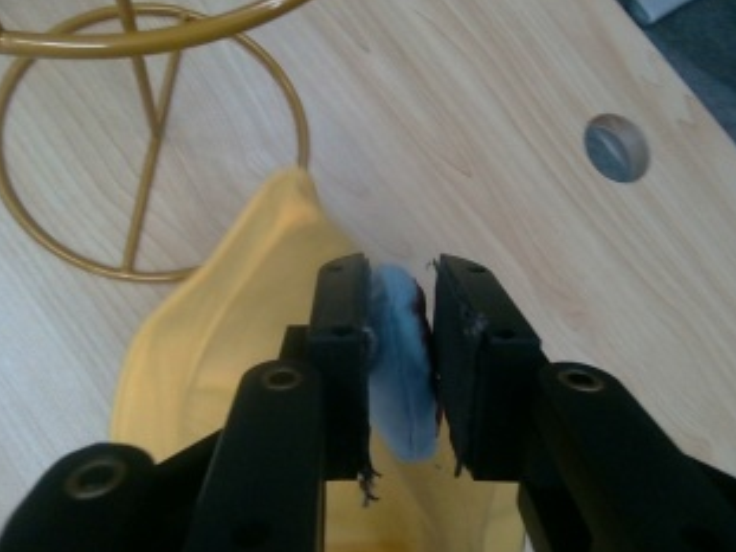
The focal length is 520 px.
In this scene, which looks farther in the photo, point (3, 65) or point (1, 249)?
point (3, 65)

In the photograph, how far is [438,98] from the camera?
32.0 centimetres

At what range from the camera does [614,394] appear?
6.8cm

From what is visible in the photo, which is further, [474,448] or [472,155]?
[472,155]

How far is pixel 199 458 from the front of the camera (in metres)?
0.06

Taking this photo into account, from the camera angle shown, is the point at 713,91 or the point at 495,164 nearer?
the point at 495,164

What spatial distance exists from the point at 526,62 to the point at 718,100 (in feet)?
3.80

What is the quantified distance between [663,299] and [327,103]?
0.24m

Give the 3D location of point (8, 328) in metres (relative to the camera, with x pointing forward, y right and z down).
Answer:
(0.234, -0.169, 0.024)

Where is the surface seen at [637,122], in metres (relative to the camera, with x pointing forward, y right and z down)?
(0.353, 0.182, -0.104)

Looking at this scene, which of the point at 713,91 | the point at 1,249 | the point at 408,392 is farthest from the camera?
the point at 713,91

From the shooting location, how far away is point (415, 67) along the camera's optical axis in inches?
12.64

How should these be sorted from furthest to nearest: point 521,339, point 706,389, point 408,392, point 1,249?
point 706,389, point 1,249, point 408,392, point 521,339

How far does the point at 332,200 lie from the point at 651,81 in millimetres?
248

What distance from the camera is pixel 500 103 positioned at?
33.0 centimetres

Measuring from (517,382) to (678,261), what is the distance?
1.023 ft

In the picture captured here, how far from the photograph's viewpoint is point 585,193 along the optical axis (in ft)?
1.08

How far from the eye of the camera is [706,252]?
341 millimetres

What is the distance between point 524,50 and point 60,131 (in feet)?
0.94

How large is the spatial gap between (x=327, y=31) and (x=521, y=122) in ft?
0.44

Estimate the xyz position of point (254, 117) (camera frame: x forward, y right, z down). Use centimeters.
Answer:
(28.8, -6.4, -9.0)

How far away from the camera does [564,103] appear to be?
0.34 m

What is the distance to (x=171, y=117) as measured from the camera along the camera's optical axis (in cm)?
27.7
